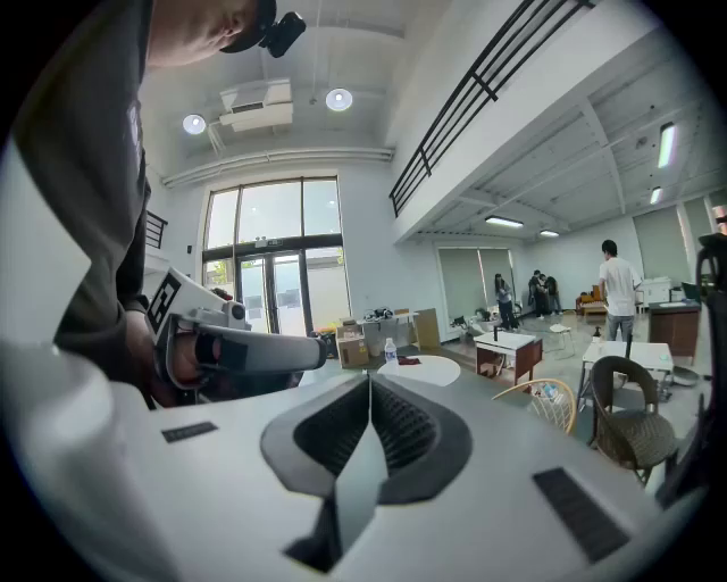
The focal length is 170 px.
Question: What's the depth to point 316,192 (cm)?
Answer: 391

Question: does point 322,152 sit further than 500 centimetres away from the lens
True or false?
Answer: False.

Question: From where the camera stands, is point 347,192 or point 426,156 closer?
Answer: point 426,156

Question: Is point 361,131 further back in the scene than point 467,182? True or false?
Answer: True.

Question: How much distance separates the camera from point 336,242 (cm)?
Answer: 384

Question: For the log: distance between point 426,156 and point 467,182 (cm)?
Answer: 125

